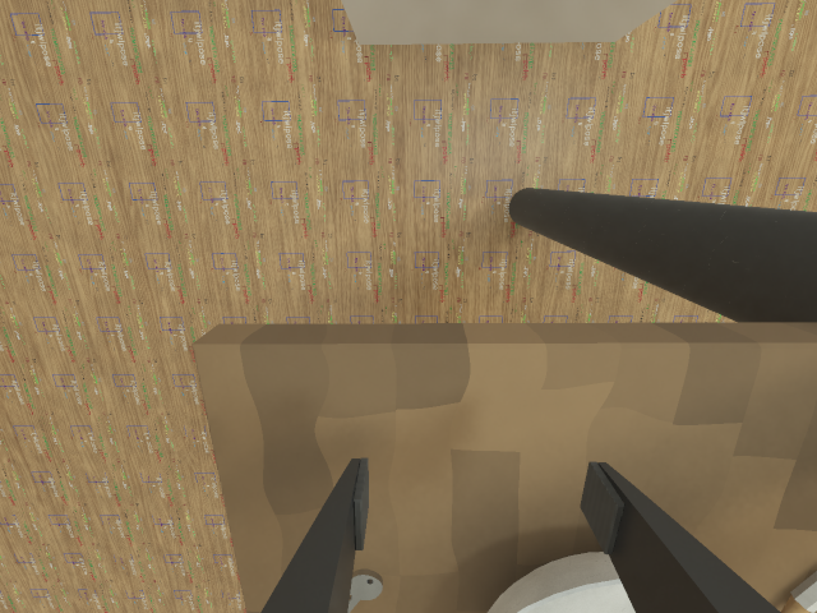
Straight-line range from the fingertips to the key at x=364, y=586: 16 cm.
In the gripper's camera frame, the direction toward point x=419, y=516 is down.
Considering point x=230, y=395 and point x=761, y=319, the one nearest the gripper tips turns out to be point x=230, y=395.
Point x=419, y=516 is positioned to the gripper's left.
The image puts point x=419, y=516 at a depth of 21 cm.
